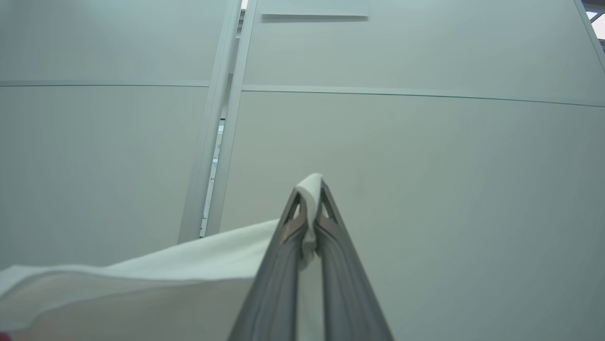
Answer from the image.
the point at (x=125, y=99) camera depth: 51.2 centimeters
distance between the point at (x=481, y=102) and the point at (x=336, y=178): 33.3 centimeters
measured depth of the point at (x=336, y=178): 45.9 centimeters
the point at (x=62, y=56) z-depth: 54.3 centimeters
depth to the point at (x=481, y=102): 46.4 centimeters
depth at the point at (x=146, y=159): 48.0 centimeters
